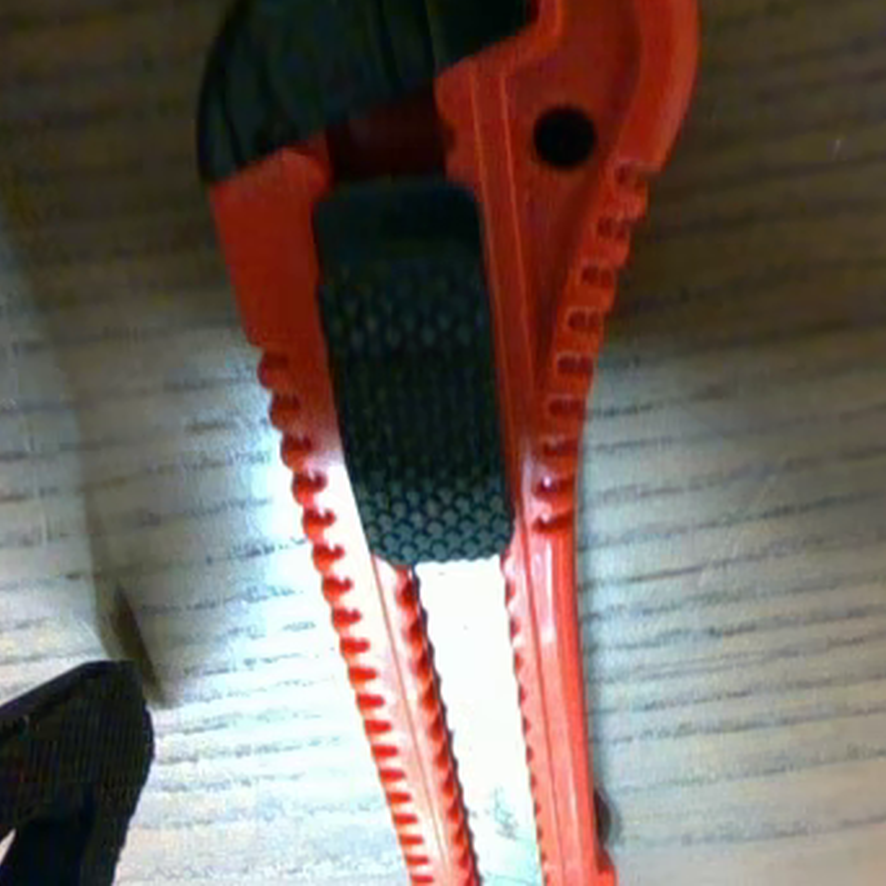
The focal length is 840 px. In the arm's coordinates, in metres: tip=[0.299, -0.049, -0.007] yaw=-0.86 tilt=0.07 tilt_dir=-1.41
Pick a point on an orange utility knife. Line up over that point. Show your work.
Orange utility knife: at (444, 94)
Going straight down, the gripper lands at: (547, 724)
Offset right in the image ≈ -0.008 m
Offset up in the image ≈ 0.067 m
Image right, in the arm's axes = (cos(yaw), sin(yaw)) = (cos(-0.86), sin(-0.86)) = (0.652, -0.758)
Image up, in the arm's axes = (-sin(yaw), cos(yaw)) = (0.758, 0.652)
Move = offset right × image right + offset up × image up = -0.008 × (0.652, -0.758) + 0.067 × (0.758, 0.652) = (0.046, 0.050) m
Target = tip + move = (0.299, -0.049) + (0.046, 0.050) = (0.345, 0.001) m
Length of the move = √(0.046² + 0.050²) = 0.068 m
Already lined up (within 0.02 m)? 0.068 ≥ 0.02, so no
